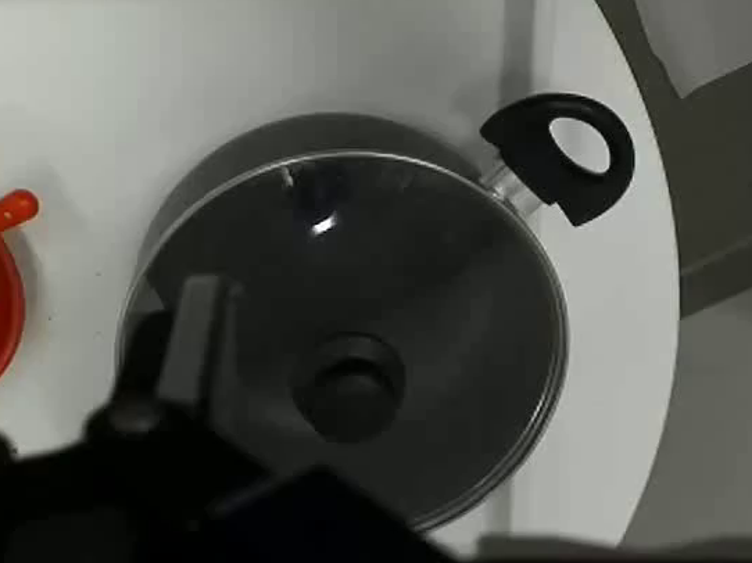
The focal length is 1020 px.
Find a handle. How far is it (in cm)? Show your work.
Position in the image: (583, 189)
Edge pixels: (520, 100), (618, 197)
Size in pixels = sqrt((618 - 520)^2 + (197 - 100)^2) = 138 px
Real size ≈ 7.6 cm
Distance = focal length * real size / size in pixels = 1020 * 7.6 / 138 = 56.2 cm
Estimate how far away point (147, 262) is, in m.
0.534
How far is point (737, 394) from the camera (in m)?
1.333
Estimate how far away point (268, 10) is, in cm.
59.1
